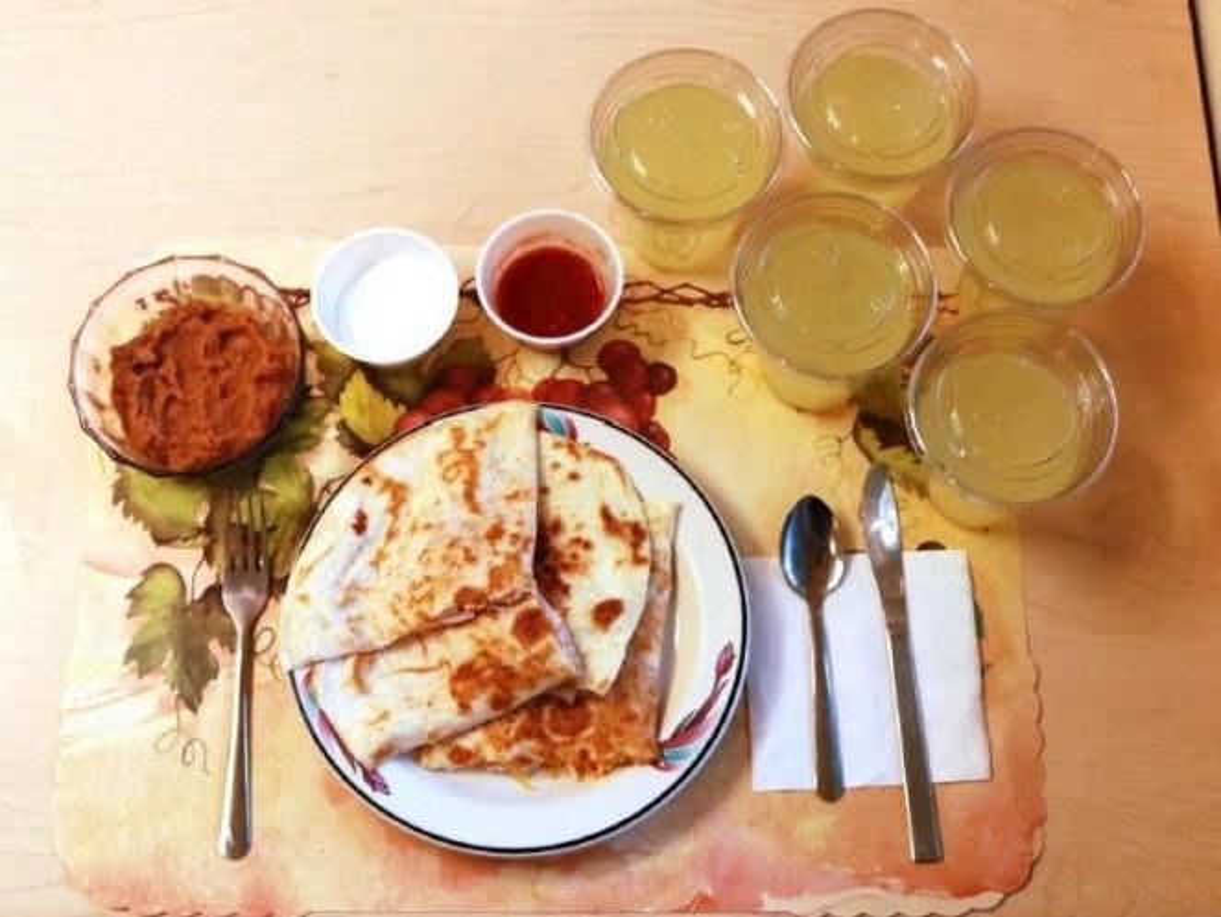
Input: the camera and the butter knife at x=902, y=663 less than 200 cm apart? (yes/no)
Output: Yes.
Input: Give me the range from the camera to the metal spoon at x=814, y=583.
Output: In this image, the depth of the metal spoon at x=814, y=583 is roughly 88.0 cm.
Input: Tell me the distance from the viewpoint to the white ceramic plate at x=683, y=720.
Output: The white ceramic plate at x=683, y=720 sits 83.6 cm from the camera.
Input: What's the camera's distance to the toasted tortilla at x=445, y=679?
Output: In this image, the depth of the toasted tortilla at x=445, y=679 is roughly 82.8 cm.
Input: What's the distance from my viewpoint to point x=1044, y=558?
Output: From where the picture was taken, point x=1044, y=558 is about 90.0 cm away.
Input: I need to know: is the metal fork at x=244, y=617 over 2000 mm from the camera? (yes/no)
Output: No.
